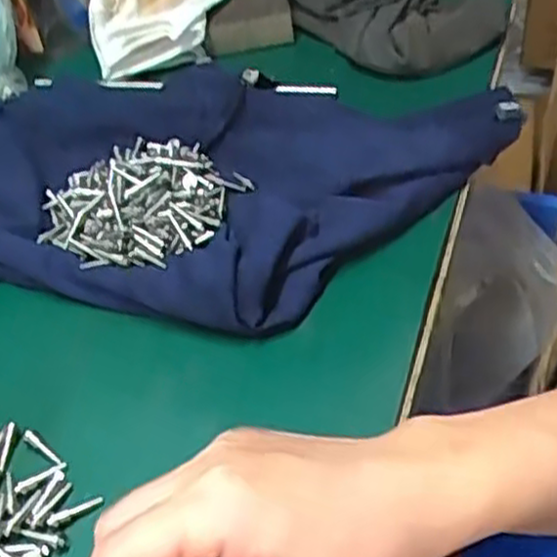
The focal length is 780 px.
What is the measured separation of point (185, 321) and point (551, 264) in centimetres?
27.9

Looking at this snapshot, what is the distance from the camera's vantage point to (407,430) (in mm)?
291

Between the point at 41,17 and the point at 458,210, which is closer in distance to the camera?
the point at 458,210

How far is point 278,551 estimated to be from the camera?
0.24 metres

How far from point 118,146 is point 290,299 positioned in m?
0.19

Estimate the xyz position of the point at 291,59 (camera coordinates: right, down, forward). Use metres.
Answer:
(0.010, -0.169, 0.608)

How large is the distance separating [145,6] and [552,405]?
1.561ft

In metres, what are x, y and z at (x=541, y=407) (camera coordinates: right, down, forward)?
(0.103, 0.051, 0.310)

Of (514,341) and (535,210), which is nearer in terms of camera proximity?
(514,341)

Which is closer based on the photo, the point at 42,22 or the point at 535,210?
the point at 42,22

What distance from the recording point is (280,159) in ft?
1.52

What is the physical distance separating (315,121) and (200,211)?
0.10 metres

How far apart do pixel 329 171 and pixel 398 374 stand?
0.13 meters

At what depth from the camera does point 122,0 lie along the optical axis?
636 mm

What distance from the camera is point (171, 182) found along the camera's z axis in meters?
0.45

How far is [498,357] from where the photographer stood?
2.047ft

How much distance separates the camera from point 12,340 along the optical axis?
1.415 ft

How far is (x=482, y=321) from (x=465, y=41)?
220 millimetres

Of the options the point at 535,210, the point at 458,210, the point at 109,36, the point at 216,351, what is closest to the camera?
the point at 216,351

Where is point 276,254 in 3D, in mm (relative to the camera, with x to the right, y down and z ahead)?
(-1, -12, 408)

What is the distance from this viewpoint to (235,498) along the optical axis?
0.810 ft

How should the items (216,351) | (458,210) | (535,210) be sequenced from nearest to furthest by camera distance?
(216,351)
(458,210)
(535,210)

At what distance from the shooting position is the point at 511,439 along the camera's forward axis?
0.950 feet
